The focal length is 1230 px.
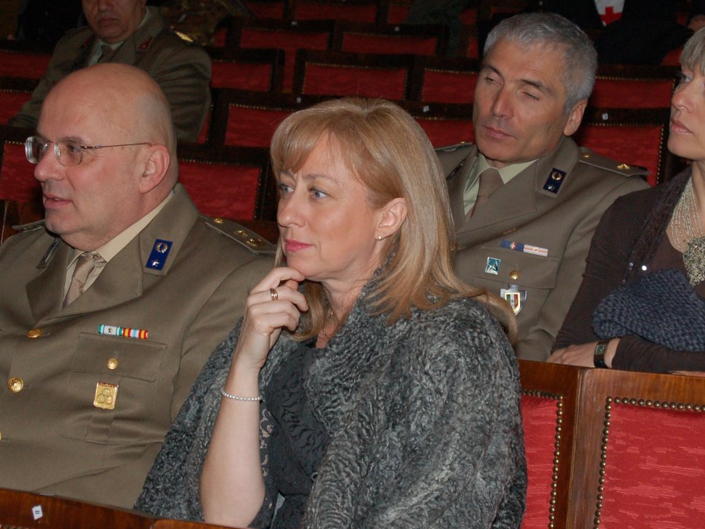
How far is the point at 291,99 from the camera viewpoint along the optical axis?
4013 mm

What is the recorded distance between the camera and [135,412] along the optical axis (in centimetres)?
220

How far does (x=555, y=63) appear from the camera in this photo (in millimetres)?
2815

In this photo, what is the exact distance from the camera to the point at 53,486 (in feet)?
7.15

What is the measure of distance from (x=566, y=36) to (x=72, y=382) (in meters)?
1.38

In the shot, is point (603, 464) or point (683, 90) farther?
point (683, 90)

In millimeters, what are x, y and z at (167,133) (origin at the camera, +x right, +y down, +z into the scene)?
(-361, -255, 2404)

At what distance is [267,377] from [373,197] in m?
0.33

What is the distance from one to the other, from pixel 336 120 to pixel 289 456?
508mm

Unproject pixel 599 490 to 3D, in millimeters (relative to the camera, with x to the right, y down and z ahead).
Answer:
(384, 351, 1917)

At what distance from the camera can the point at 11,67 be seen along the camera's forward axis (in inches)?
227

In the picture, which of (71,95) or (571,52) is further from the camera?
(571,52)

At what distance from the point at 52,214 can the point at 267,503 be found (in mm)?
776

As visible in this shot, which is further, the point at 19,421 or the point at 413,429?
the point at 19,421

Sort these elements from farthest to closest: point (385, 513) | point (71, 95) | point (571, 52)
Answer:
1. point (571, 52)
2. point (71, 95)
3. point (385, 513)

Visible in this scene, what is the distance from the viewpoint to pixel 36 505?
4.74 feet

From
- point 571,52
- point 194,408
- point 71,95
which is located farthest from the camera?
point 571,52

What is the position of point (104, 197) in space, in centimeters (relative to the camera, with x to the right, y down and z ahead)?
(-46, -13, 232)

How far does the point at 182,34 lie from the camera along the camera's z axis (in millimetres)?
6297

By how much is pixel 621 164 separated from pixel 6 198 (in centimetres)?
189

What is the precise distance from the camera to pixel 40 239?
8.19 ft

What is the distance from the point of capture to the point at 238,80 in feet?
16.9

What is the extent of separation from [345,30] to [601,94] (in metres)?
1.69
